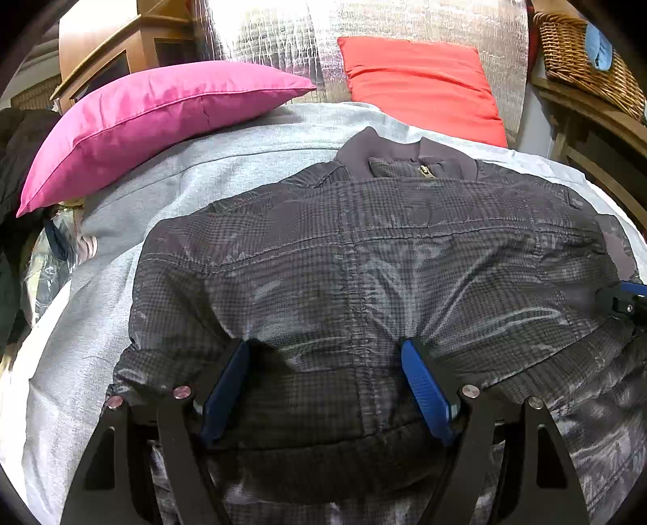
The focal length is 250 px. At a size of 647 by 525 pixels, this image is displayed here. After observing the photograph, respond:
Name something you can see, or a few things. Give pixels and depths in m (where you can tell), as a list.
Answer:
- grey sheet [121,291]: 0.186 m
- pink pillow [154,117]: 0.187 m
- red pillow [421,85]: 0.418 m
- dark grey checked jacket [364,263]: 0.128 m
- wicker basket [582,53]

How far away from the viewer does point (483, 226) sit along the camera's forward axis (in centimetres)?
12.9

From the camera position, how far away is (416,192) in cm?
15.2

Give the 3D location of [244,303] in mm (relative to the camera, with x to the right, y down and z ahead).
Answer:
(-44, 15, 131)

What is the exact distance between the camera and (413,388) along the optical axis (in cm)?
9.0

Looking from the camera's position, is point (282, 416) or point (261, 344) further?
point (261, 344)

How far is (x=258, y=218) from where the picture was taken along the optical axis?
16.2cm

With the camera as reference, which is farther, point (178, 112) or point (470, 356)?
point (178, 112)

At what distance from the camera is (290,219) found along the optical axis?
0.504 feet

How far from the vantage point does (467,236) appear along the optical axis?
128 mm

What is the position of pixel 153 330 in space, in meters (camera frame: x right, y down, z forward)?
(-0.095, 0.030, 0.113)

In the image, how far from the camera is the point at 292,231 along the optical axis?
14.6cm

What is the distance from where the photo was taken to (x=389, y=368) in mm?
109

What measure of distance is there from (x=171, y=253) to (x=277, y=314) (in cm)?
9.3

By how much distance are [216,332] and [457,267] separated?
0.14 m

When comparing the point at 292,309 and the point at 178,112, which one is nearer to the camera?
the point at 292,309

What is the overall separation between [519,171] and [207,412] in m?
0.45

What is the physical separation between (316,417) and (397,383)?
0.04m
